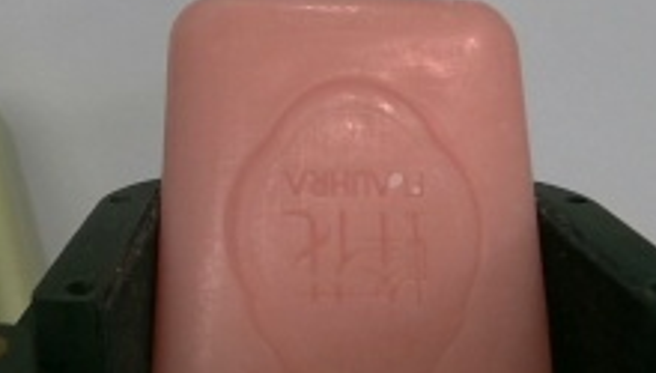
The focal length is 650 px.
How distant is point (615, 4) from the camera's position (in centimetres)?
25.8

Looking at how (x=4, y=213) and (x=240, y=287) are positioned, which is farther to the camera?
(x=4, y=213)

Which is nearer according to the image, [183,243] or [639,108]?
[183,243]

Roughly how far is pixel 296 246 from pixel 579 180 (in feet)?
0.540

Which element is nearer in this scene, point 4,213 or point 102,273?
point 102,273

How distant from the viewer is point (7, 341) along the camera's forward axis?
2.50 inches

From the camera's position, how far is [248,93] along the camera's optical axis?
0.085m

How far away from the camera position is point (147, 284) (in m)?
0.080

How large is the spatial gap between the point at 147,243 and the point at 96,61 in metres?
0.148

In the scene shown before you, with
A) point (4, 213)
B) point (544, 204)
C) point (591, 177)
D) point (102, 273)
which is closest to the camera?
point (102, 273)

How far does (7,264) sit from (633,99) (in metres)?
0.211

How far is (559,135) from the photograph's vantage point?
22.6 cm

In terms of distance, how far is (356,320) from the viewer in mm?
79

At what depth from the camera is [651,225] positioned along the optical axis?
0.713 feet

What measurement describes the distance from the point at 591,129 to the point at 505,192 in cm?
16.0

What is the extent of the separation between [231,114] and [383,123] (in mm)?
20

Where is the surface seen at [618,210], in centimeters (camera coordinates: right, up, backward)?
(9.3, -0.8, -21.7)

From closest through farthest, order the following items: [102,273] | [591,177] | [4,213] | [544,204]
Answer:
[102,273]
[544,204]
[4,213]
[591,177]

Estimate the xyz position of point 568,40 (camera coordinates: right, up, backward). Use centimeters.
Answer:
(8.7, 5.4, -24.6)

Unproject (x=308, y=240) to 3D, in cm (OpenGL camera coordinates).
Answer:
(-0.3, -0.7, -8.0)

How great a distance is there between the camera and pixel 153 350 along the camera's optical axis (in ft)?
0.263

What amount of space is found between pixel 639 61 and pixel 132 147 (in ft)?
0.606

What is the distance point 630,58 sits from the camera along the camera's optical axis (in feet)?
0.812
